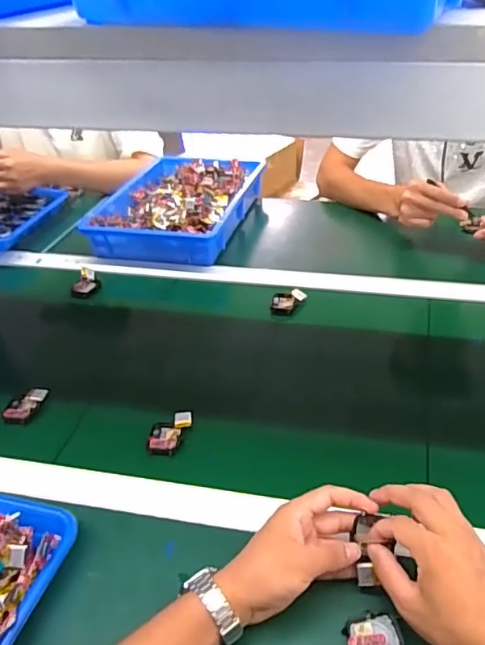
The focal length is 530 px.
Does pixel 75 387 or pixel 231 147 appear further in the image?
pixel 231 147

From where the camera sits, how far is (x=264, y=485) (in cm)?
60.1

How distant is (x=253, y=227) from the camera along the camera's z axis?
3.457 ft

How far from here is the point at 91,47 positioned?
318mm

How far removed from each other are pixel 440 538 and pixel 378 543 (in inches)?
2.40

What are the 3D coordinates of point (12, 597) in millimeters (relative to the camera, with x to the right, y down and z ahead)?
(-193, 234, 452)

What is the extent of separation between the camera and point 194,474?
1.940ft

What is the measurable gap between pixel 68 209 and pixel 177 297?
1.167ft

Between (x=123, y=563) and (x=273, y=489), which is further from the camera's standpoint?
(x=273, y=489)

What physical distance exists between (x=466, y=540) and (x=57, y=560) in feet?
1.148

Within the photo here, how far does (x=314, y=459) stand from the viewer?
24.13 inches

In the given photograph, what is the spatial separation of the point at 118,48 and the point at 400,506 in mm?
376

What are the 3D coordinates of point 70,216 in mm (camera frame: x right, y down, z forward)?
(-323, -198, 1069)

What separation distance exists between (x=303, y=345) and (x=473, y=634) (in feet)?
1.577

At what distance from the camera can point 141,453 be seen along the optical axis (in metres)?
0.593

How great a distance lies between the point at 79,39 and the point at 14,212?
31.96 inches

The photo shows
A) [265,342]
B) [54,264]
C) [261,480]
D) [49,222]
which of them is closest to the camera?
[261,480]

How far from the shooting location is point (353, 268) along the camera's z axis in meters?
0.942

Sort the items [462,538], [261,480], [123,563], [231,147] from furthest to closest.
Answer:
[231,147] > [261,480] > [123,563] > [462,538]

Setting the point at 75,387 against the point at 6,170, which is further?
the point at 6,170

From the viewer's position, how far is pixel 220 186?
1.045 m

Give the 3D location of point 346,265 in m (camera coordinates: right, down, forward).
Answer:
(0.189, -0.099, 0.947)

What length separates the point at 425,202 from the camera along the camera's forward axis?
830 mm
